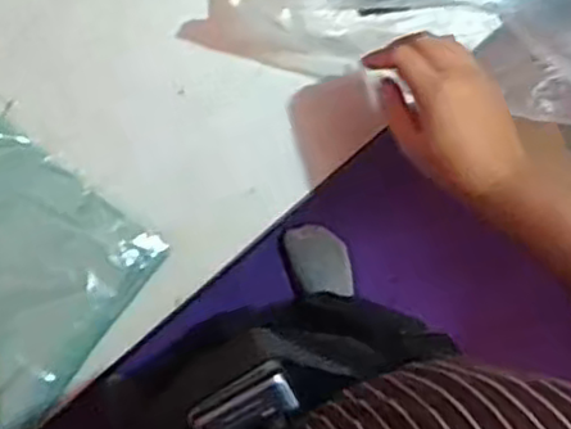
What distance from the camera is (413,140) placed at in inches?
23.59

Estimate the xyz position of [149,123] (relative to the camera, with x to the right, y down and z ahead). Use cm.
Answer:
(-11.4, -7.5, 65.6)

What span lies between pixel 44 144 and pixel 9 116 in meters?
0.04

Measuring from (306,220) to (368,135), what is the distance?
26.48 inches

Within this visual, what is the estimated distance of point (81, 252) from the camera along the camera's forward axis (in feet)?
2.01

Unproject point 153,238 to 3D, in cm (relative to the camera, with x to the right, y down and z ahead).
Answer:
(-10.7, 1.9, 63.5)

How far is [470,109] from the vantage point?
22.37 inches

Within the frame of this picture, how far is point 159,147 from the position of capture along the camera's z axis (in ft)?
2.15

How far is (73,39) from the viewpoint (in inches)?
25.48

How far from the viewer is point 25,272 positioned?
1.987 feet

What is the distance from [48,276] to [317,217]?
31.21 inches

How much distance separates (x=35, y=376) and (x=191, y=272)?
14.6 cm

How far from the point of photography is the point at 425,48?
0.60 metres

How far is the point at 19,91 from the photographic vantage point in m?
0.63

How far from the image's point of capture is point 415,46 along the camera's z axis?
1.956ft

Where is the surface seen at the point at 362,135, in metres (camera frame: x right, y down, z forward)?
(0.059, -0.068, 0.697)

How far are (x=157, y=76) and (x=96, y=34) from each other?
6.3 cm
